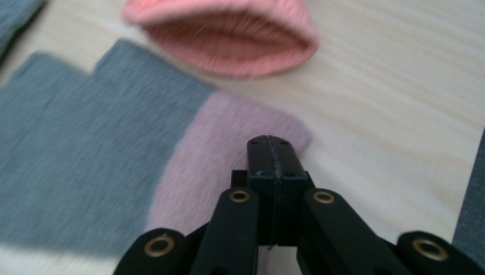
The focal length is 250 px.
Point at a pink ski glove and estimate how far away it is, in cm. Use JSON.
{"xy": [224, 31], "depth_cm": 13.5}
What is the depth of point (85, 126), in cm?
13.3
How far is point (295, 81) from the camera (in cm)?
14.9
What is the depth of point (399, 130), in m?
0.14
